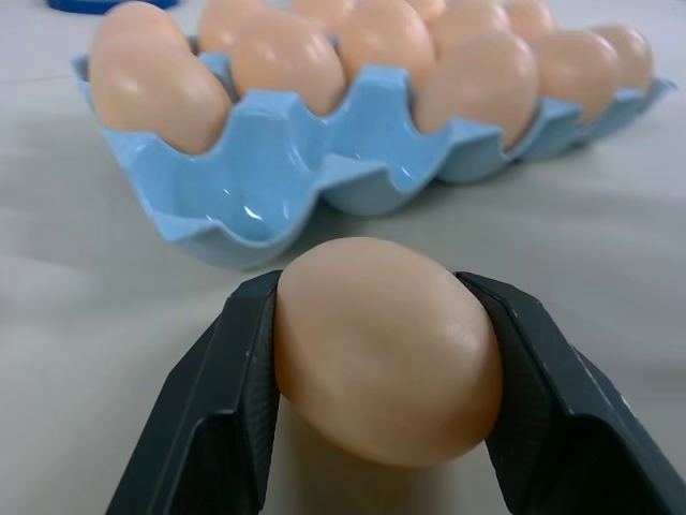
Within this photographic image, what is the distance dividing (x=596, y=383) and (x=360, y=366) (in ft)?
0.120

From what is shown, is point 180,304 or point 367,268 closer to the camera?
point 367,268

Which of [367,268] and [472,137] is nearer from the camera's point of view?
[367,268]

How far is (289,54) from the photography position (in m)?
0.144

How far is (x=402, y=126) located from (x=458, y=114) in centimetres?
2.0

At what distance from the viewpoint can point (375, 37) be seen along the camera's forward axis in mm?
159

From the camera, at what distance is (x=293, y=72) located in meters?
0.144

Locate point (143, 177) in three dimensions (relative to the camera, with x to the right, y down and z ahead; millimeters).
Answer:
(-55, -22, 115)

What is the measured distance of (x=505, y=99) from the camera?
0.143 m

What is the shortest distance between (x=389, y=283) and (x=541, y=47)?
13.7 centimetres

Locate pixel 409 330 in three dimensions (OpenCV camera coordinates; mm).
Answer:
(12, 13, 74)

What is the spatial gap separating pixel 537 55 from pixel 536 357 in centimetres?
14.0

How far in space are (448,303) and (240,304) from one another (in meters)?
0.039

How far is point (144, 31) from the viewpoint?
0.502 feet

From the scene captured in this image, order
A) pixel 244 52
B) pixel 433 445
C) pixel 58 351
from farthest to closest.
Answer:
pixel 244 52 > pixel 58 351 > pixel 433 445

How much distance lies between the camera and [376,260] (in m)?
0.085

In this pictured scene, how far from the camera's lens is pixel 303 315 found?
7.9cm

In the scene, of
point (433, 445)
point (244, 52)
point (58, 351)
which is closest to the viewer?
point (433, 445)

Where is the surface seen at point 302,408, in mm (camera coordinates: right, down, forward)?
(-7, 28, 78)

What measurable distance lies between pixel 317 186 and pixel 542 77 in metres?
0.107

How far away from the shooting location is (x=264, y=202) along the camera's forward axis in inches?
5.18

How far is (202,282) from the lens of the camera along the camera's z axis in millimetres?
133

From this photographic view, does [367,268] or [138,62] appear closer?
[367,268]
